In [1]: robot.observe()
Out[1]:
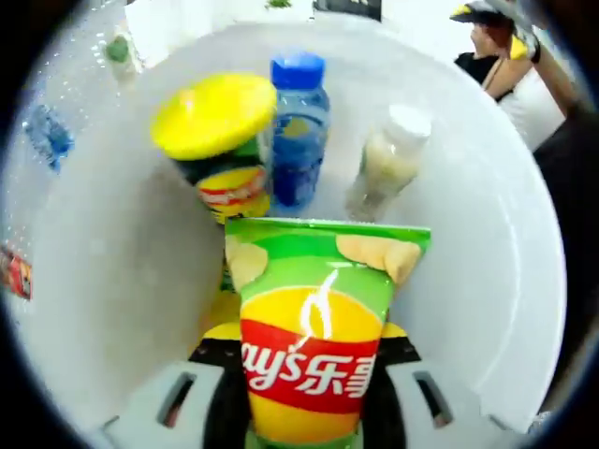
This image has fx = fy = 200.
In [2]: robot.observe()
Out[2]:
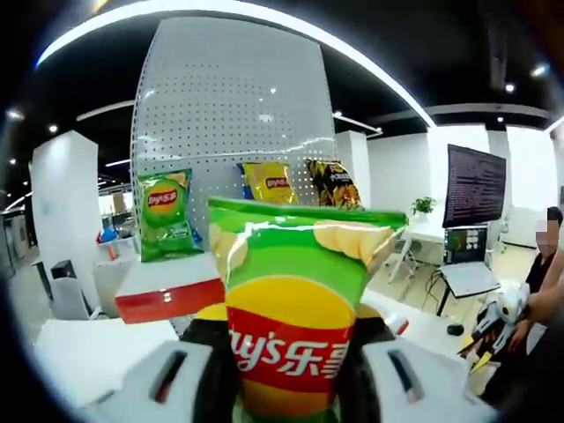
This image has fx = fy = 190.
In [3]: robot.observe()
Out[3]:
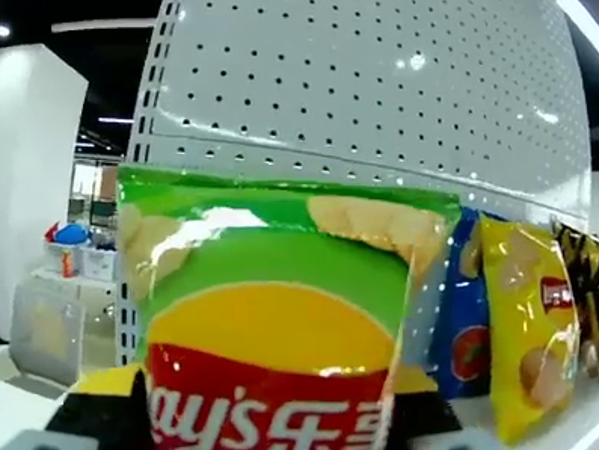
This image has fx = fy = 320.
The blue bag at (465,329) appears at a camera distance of 26 cm.
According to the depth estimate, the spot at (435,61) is 30 cm from the camera.
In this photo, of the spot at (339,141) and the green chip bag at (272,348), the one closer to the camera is the green chip bag at (272,348).
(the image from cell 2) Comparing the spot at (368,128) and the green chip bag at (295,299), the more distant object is the spot at (368,128).
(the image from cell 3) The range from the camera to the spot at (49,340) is 107 cm.
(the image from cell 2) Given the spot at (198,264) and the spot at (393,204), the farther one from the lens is the spot at (393,204).
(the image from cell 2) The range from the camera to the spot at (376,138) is 442 cm.
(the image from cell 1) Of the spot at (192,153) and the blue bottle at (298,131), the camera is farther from the blue bottle at (298,131).
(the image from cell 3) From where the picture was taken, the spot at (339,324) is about 7 cm away.
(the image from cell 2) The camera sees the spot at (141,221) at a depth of 27 cm.
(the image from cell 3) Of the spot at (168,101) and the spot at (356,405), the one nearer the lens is the spot at (356,405).
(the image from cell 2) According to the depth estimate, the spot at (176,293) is 18 cm from the camera.
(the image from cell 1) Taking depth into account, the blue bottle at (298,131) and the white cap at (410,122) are 9 cm apart.
